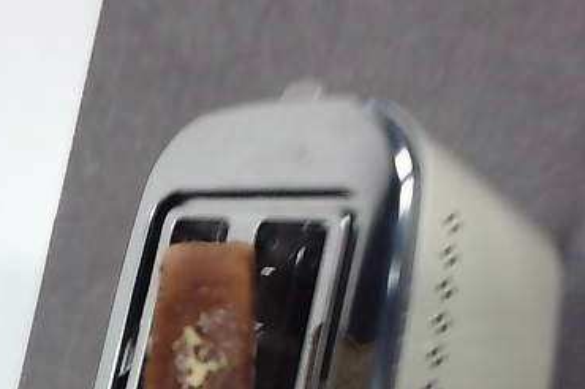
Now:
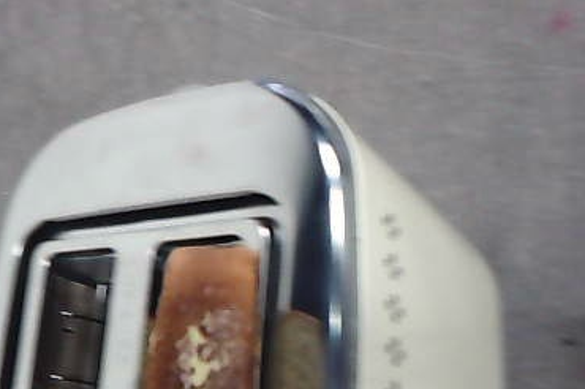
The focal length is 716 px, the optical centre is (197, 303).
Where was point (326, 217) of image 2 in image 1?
[395, 215]
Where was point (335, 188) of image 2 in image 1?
[406, 192]
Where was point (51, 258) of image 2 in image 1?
[177, 221]
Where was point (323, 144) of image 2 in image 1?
[400, 157]
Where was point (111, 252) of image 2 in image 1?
[225, 222]
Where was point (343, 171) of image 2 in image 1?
[416, 178]
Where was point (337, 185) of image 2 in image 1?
[408, 189]
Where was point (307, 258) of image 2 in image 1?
[375, 246]
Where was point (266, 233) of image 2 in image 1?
[346, 222]
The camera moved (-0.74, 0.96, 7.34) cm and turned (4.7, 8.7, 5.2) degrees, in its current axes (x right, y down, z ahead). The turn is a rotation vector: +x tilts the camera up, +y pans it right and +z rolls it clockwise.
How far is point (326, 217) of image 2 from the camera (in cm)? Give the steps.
Match in image 1: (395, 215)
Lens distortion: small
Corrected for the turn = (395, 215) rotated by (-4.7, -8.7, -5.2) degrees = (275, 264)
Parallax in x = 275 - 326 = -51 px
Pixels from centre = 275 - 197 = 78 px
Depth = (focal length * move right - pixels from centre * move ahead) / parallax = (716 * (-0.74) - 78 * 7.34) / (-51) = (-529.84 - 572.52) / (-51) = -1102.36 / (-51) = 21.6 cm
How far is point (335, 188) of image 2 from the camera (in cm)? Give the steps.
Match in image 1: (406, 192)
Lens distortion: small
Corrected for the turn = (406, 192) rotated by (-4.7, -8.7, -5.2) degrees = (283, 241)
Parallax in y = 241 - 188 = 53 px
Pixels from centre = 241 - 303 = -62 px
Depth = (focal length * move down - pixels from centre * move ahead) / parallax = (716 * 0.96 - (-62) * 7.34) / 53 = (687.36 - (-455.08)) / 53 = 1142.44 / 53 = 21.6 cm
